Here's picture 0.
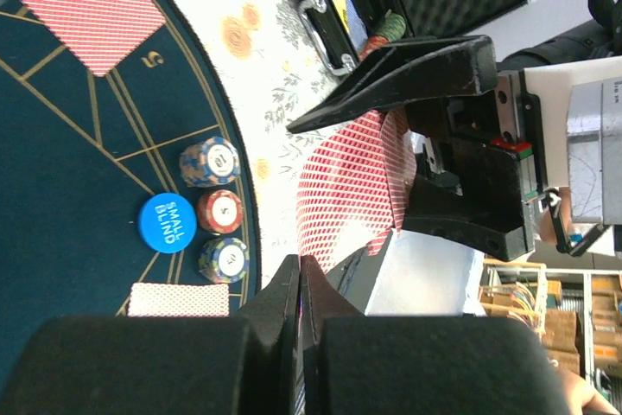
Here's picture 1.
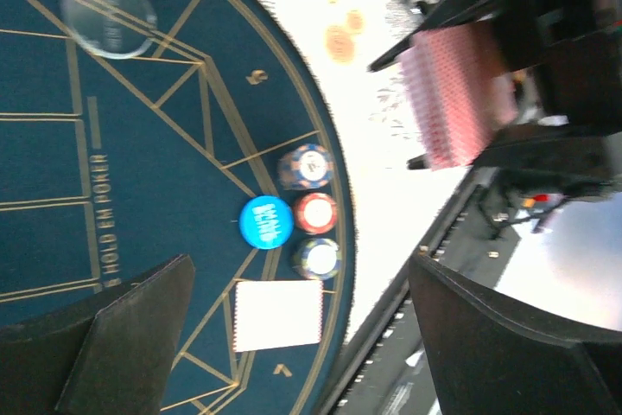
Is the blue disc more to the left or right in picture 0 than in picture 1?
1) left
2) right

1)

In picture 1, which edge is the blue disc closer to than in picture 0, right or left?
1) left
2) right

2)

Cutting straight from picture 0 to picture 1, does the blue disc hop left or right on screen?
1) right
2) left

1)

